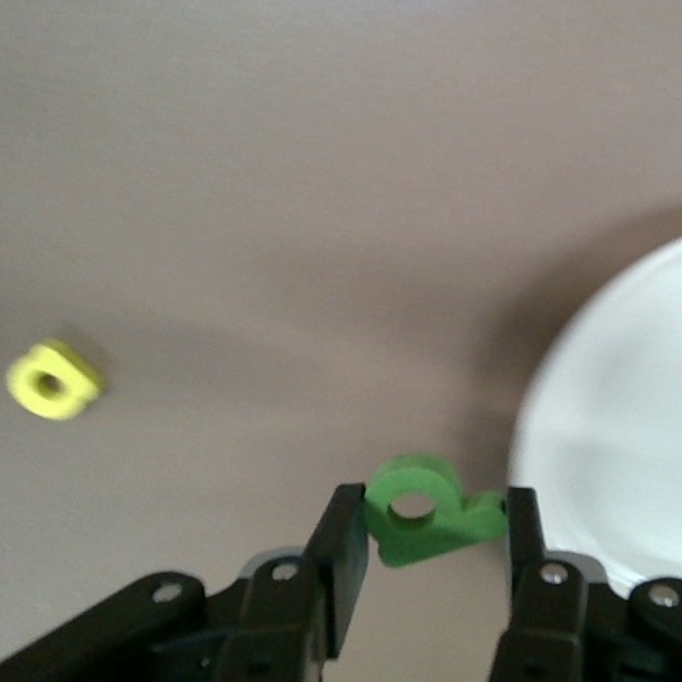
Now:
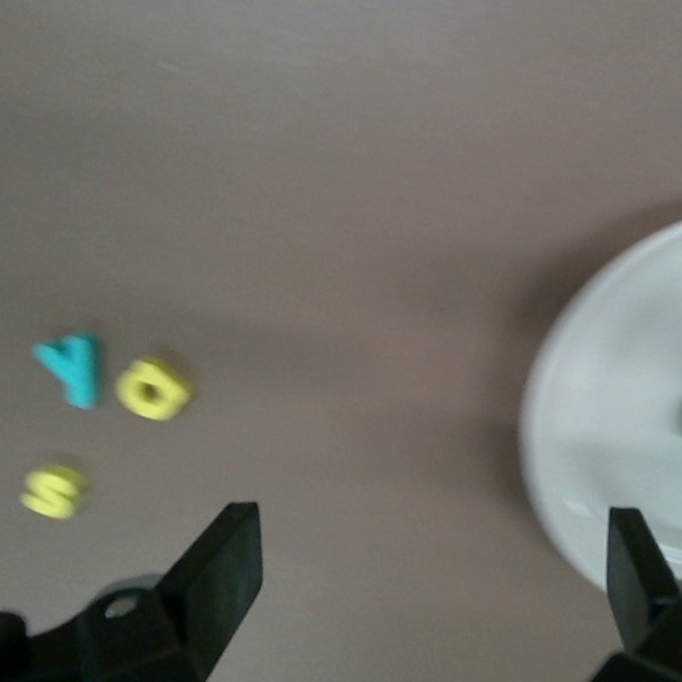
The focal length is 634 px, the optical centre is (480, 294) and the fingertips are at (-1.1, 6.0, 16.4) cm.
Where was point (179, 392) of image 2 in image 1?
[85, 387]
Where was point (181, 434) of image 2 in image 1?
[85, 439]
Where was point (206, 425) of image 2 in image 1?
[116, 429]
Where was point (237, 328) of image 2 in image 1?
[167, 314]
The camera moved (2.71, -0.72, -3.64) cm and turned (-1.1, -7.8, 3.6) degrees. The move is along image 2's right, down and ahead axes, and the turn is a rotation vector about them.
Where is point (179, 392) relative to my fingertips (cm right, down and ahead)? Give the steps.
Same point in image 1: (85, 387)
Lens distortion: small
Corrected for the turn = (85, 387) rotated by (1.1, 7.8, -3.6) degrees = (203, 389)
Parallax in x = 203 - 179 = 24 px
Pixels from centre = 203 - 480 = -277 px
Depth = (focal length * move right - pixels from centre * move ahead) / parallax = (634 * 2.71 - (-277) * (-3.64)) / 24 = (1718.14 - 1008.28) / 24 = 709.86 / 24 = 29.6 cm
Right of the camera = (x - centre x) * depth / focal length = (179 - 480) * 29.6 / 634 = -14.1 cm
Down from the camera = (y - centre y) * depth / focal length = (392 - 294) * 29.6 / 634 = 4.6 cm
From the fingertips = (right, down, depth) - fingertips = (-14.1, 4.6, 29.6) - (-1.1, 6.0, 16.4) = (-13.0, -1.4, 13.2) cm
If I closed now, would that point be between the fingertips? no
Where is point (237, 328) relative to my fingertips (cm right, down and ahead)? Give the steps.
Same point in image 1: (167, 314)
Lens distortion: small
Corrected for the turn = (167, 314) rotated by (1.1, 7.8, -3.6) degrees = (270, 317)
Parallax in x = 270 - 237 = 33 px
Pixels from centre = 270 - 480 = -210 px
Depth = (focal length * move right - pixels from centre * move ahead) / parallax = (634 * 2.71 - (-210) * (-3.64)) / 33 = (1718.14 - 764.4) / 33 = 953.74 / 33 = 28.9 cm
Right of the camera = (x - centre x) * depth / focal length = (237 - 480) * 28.9 / 634 = -11.1 cm
Down from the camera = (y - centre y) * depth / focal length = (328 - 294) * 28.9 / 634 = 1.5 cm
From the fingertips = (right, down, depth) - fingertips = (-11.1, 1.5, 28.9) - (-1.1, 6.0, 16.4) = (-10.0, -4.5, 12.5) cm
If I closed now, would that point be between the fingertips? no
